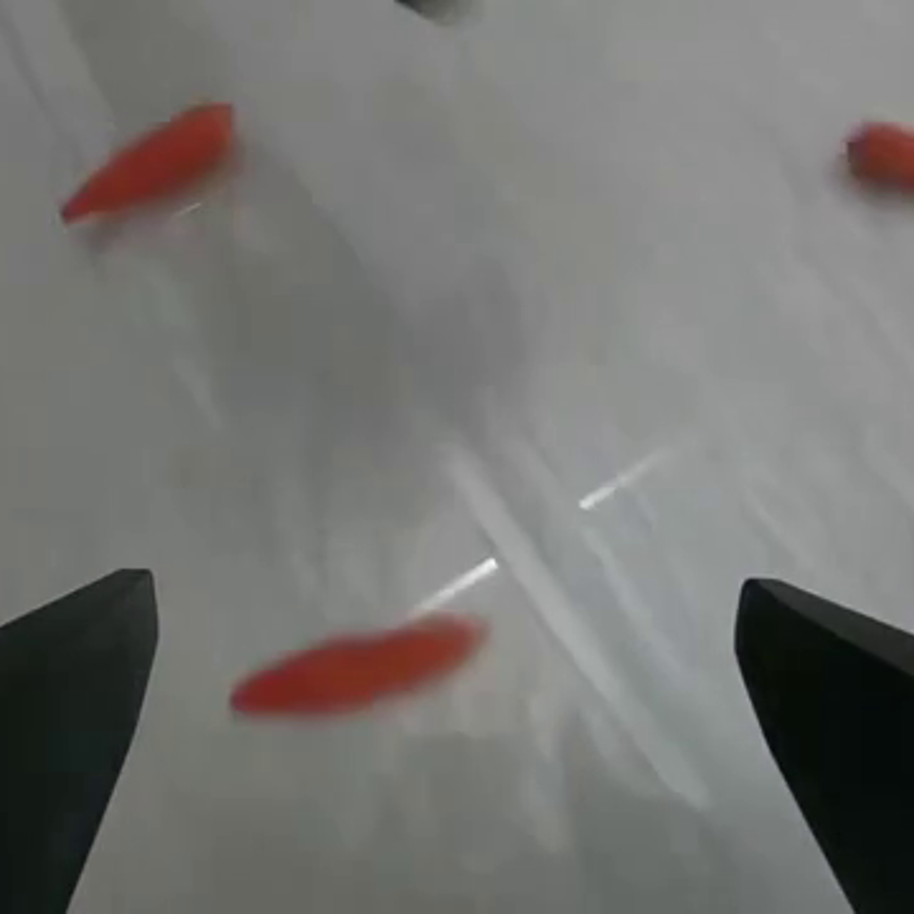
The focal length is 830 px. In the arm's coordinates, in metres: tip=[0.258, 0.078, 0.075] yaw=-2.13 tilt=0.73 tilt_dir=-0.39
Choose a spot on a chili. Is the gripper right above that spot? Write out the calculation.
Chili: at (359, 666)
Going straight down, the gripper lands at: (478, 671)
Offset right in the picture ≈ -0.028 m
Offset up in the picture ≈ 0.001 m
Picture right, in the arm's axes = (cos(yaw), sin(yaw)) = (cos(-2.13), sin(-2.13)) = (-0.531, -0.848)
Picture up, in the arm's axes = (-sin(yaw), cos(yaw)) = (0.848, -0.531)
Move = offset right · picture right + offset up · picture up = -0.028 · (-0.531, -0.848) + 0.001 · (0.848, -0.531) = (0.016, 0.023) m
Goal = tip + move = (0.258, 0.078) + (0.016, 0.023) = (0.274, 0.101) m
Length of the move = √(0.016² + 0.023²) = 0.028 m
Lined up (within 0.02 m)? 0.028 ≥ 0.02, so no
